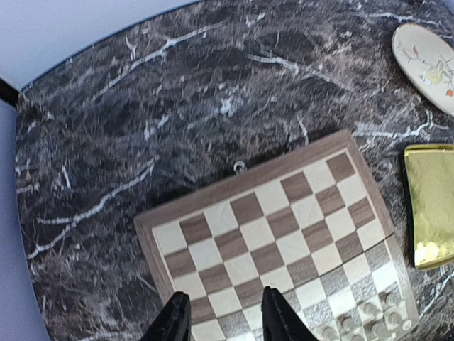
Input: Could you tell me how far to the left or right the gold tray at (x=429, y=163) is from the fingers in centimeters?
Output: right 30.4
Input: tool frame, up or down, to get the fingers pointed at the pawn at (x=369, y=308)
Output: down
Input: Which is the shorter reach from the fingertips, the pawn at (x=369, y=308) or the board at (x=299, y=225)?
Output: board
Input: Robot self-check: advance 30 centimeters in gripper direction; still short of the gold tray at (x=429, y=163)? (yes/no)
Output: No
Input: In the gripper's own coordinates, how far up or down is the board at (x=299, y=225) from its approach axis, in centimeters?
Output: down 6.8
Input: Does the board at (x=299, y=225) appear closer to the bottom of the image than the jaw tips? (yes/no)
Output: No
